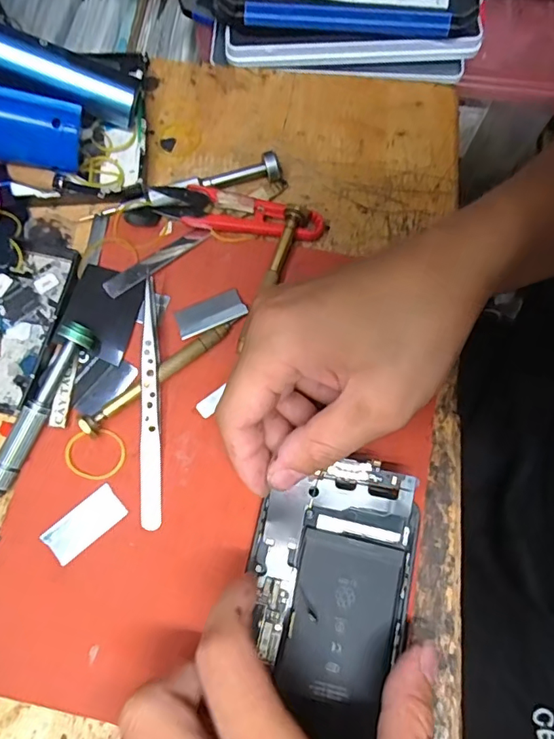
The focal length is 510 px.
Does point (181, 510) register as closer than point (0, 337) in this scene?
Yes

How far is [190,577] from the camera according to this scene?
0.813ft

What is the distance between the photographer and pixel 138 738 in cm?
18.7

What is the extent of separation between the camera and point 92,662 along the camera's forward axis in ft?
0.771

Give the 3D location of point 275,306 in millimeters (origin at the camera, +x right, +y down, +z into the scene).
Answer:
(-1, -25, 202)

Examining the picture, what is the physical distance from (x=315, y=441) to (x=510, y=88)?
32.9cm

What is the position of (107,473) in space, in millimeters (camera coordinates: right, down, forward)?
(-86, 53, 261)

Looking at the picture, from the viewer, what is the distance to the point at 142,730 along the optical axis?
0.188 m

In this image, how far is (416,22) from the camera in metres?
0.336

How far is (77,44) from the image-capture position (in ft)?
1.525

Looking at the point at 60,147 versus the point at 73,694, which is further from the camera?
the point at 60,147

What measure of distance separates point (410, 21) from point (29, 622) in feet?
1.360

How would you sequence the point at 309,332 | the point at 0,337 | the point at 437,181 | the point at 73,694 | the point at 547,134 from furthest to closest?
the point at 547,134
the point at 437,181
the point at 0,337
the point at 73,694
the point at 309,332

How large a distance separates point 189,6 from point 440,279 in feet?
1.105

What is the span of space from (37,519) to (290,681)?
0.143 m

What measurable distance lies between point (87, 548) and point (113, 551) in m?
0.013

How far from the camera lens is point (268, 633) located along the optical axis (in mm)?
234

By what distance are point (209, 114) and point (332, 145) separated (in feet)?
0.274

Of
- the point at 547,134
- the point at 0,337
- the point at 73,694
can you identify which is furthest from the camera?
the point at 547,134

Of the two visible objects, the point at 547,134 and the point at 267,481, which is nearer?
the point at 267,481

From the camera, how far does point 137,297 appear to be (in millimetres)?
287

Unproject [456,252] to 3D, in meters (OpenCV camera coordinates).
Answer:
(0.074, -0.048, 0.210)

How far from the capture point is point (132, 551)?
25.0cm
